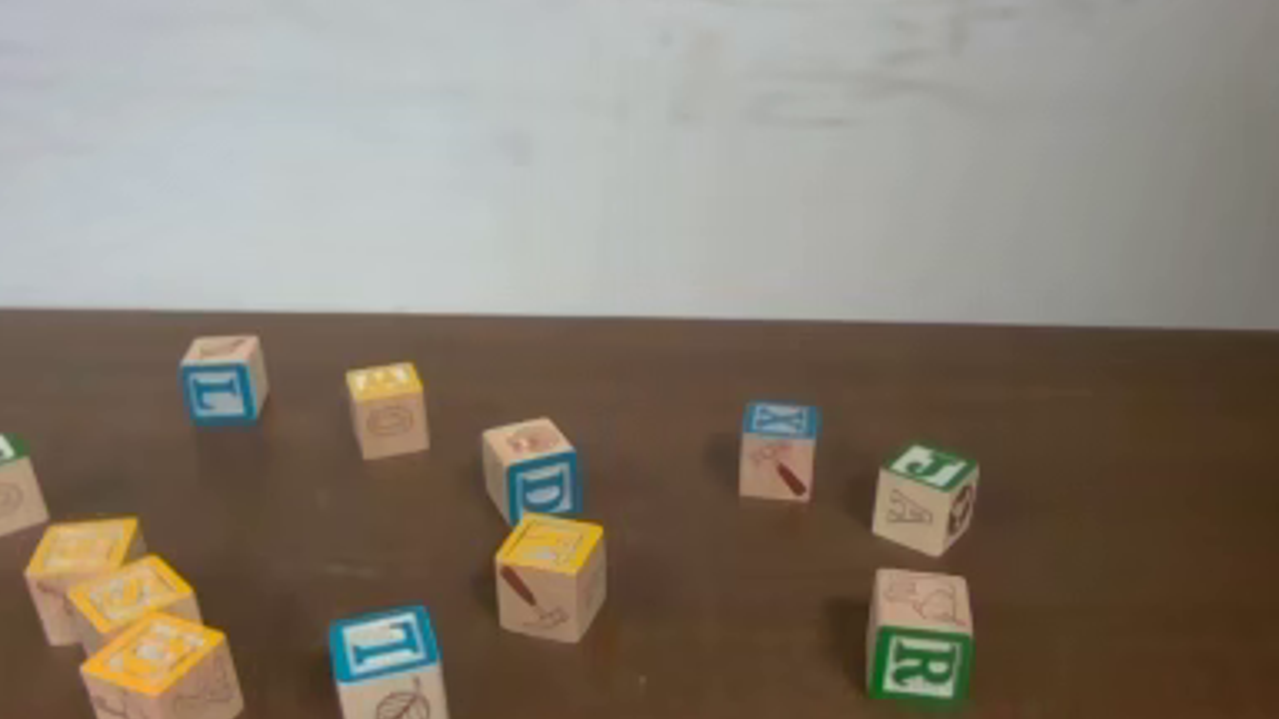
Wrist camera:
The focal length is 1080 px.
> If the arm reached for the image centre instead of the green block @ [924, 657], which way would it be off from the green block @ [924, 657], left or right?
Left.
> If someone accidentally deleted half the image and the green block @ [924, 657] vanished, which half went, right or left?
Right.
